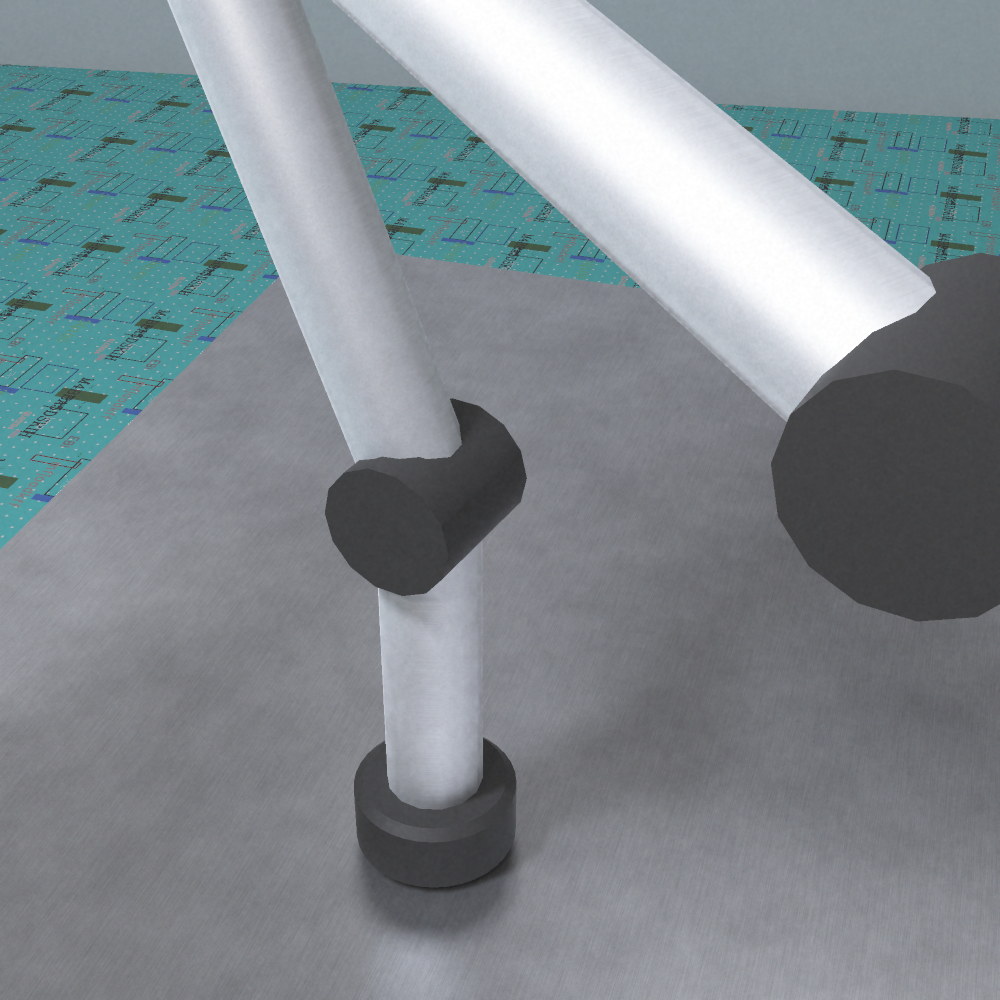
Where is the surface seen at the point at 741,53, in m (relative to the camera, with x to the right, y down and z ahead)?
(0.591, -1.093, 3.698)

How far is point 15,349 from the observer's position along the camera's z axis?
2.68 metres

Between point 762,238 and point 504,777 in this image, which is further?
point 504,777

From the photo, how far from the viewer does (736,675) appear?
76.1 centimetres

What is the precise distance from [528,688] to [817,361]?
0.47 metres

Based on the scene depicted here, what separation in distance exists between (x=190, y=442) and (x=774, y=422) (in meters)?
0.37

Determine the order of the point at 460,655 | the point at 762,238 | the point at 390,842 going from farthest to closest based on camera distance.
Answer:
the point at 390,842 > the point at 460,655 > the point at 762,238

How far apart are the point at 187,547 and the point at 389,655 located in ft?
0.94

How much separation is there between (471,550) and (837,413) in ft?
0.96

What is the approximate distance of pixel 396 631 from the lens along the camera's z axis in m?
0.59

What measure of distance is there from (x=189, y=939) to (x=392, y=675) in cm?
14.0

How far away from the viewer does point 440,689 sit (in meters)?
0.60

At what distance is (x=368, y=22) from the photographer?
386mm

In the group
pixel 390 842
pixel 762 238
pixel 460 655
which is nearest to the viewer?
pixel 762 238

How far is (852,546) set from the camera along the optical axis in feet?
0.96

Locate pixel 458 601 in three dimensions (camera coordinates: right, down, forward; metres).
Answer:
(-0.016, 0.039, 0.578)

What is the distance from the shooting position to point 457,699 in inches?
23.81

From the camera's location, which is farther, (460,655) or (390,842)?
(390,842)

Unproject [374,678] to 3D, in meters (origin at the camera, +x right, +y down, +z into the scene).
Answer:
(-0.063, 0.090, 0.758)

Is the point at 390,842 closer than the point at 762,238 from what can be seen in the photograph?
No

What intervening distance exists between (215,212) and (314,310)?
2773 millimetres

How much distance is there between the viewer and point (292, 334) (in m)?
1.07

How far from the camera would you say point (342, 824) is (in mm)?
675
